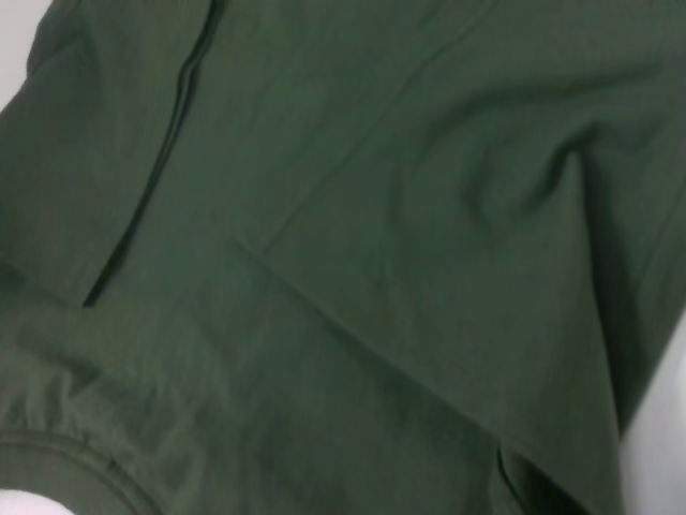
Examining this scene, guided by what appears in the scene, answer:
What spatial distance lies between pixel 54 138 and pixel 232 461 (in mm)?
228

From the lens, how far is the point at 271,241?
0.28 meters

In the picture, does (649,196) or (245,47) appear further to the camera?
(245,47)

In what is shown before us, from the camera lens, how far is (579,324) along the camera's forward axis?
0.20 meters

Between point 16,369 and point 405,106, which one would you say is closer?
point 405,106

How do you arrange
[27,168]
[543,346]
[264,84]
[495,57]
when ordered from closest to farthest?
1. [543,346]
2. [495,57]
3. [264,84]
4. [27,168]

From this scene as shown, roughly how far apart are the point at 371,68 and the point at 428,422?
0.509 ft

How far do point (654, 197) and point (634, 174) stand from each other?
11 mm

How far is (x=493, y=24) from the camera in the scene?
26.4 centimetres

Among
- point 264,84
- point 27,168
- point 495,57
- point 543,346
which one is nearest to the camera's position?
point 543,346

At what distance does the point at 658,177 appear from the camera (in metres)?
0.21

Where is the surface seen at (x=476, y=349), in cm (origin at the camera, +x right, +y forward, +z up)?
(4.2, 21.7, -3.0)

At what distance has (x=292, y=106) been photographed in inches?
11.88

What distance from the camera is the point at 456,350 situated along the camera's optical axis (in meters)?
0.22

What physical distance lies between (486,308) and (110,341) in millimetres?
179

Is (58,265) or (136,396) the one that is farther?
(58,265)

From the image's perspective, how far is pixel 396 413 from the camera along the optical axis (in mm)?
227

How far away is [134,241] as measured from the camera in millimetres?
321

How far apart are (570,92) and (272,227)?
0.13 metres

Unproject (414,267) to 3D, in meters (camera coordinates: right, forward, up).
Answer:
(0.024, 0.242, -0.003)

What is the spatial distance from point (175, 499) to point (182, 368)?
5.2 centimetres

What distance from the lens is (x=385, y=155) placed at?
10.50 inches

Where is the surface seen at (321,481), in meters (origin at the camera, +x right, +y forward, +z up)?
(-0.010, 0.232, -0.079)
